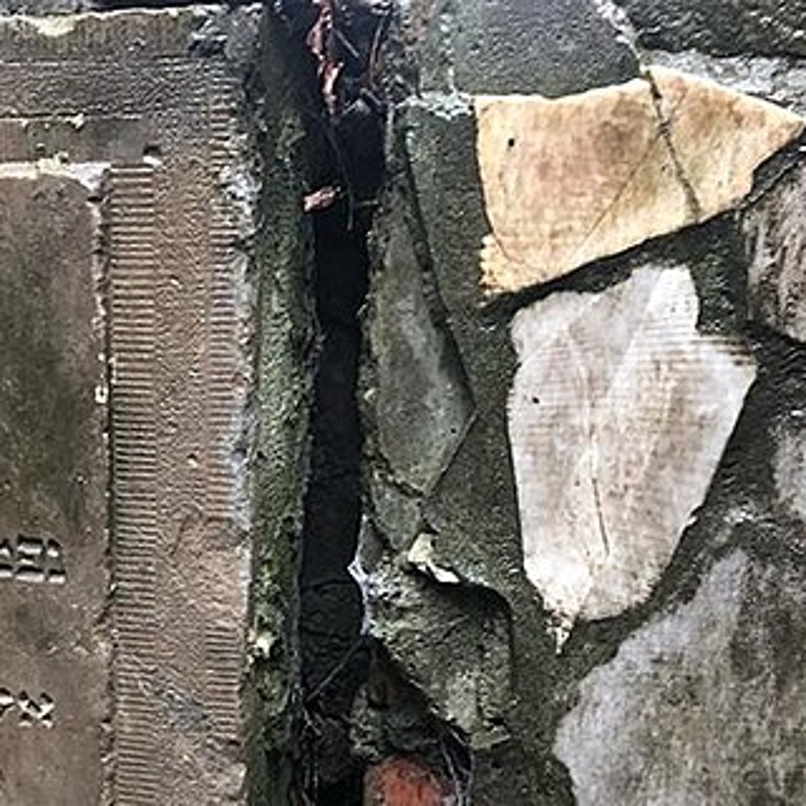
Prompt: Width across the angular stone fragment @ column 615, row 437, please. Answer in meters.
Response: Something like 0.16 metres.

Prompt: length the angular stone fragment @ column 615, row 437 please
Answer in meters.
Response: 0.28 metres.

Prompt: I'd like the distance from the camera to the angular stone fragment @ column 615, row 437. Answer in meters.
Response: It's about 1.76 metres away.

